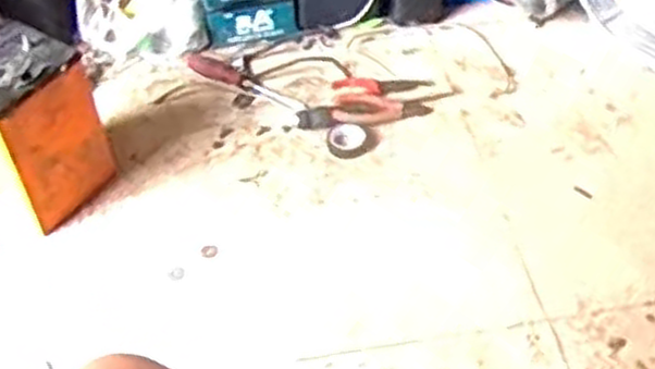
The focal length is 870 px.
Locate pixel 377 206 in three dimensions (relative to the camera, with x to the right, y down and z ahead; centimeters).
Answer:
(7.1, 3.2, 125.7)

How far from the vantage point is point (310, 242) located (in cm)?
120.5

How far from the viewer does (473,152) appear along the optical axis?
1.307 metres

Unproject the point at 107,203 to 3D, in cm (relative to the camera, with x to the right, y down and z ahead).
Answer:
(-32.6, 2.7, 127.0)

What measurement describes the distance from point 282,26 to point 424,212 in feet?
1.435

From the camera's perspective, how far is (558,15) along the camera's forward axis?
152.6 centimetres

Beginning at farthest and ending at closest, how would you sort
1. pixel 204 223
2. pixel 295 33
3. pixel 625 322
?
pixel 295 33
pixel 204 223
pixel 625 322

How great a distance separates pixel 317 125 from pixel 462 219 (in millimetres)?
271

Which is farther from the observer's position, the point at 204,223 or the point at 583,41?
the point at 583,41

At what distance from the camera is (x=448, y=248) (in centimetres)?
120.8

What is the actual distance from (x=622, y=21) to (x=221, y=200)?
0.695 meters

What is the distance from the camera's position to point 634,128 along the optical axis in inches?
52.98

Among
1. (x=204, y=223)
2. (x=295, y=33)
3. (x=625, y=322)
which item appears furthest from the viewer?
(x=295, y=33)

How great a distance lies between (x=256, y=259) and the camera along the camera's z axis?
1.183 metres

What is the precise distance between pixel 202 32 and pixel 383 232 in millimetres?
484

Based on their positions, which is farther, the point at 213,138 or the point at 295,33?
the point at 295,33

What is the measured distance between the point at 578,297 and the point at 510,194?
0.622 ft

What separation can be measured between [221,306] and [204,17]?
51.8cm

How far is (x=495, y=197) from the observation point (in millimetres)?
1257

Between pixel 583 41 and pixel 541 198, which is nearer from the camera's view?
pixel 541 198

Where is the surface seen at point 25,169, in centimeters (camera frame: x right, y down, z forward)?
(-39.7, -2.0, 112.5)

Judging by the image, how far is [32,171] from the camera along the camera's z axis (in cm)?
113.6

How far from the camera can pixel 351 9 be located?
1.489 meters
